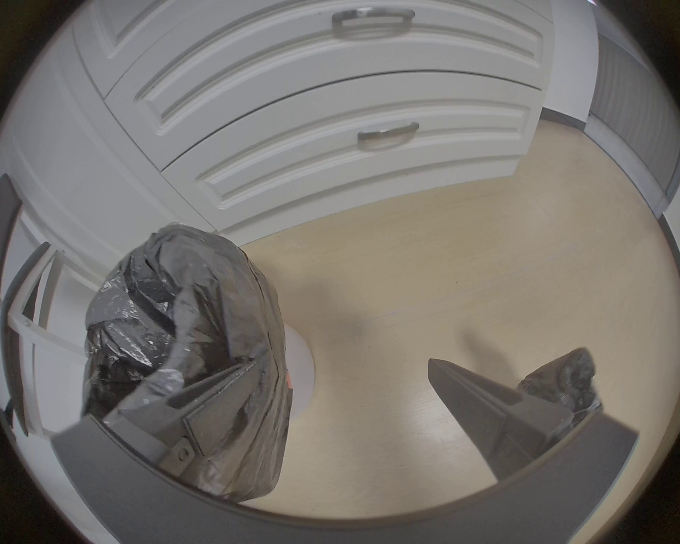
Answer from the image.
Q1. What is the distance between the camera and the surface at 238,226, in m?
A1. 0.383 m

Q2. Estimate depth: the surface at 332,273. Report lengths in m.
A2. 0.352 m

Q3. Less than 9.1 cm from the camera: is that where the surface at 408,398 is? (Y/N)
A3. N

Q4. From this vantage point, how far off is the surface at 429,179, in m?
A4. 0.364 m

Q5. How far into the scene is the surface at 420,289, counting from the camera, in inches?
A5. 11.7 in

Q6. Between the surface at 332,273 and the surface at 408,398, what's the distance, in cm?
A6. 24.9 cm

